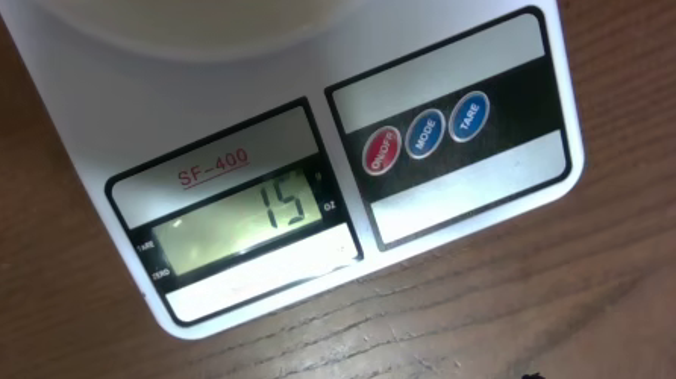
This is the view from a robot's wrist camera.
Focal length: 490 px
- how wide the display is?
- Approximately 18 millimetres.
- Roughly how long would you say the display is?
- Approximately 51 millimetres.
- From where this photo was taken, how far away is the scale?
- Approximately 153 millimetres.
